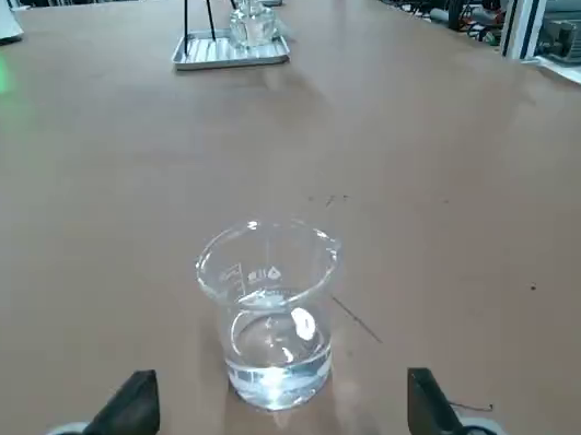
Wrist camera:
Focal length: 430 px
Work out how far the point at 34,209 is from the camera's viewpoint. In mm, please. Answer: 364 millimetres.
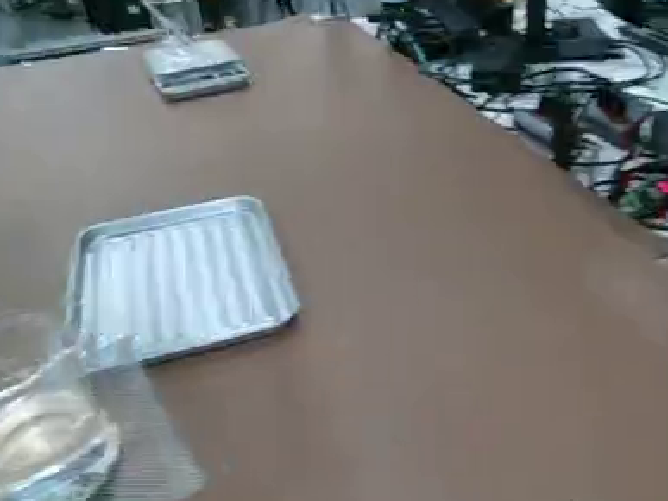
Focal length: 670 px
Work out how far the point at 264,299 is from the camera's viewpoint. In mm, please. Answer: 625 millimetres.
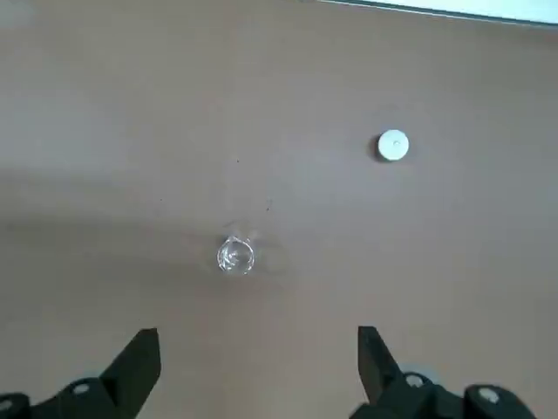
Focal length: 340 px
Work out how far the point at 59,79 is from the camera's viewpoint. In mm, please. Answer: 600 millimetres.
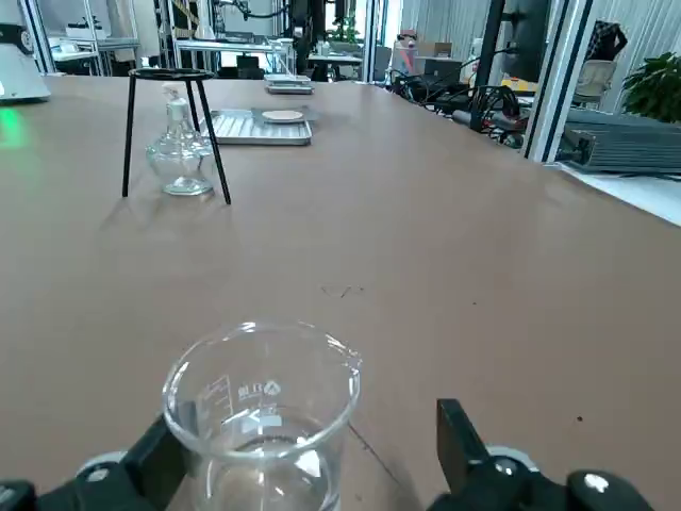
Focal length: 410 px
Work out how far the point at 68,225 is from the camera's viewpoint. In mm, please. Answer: 378 millimetres.
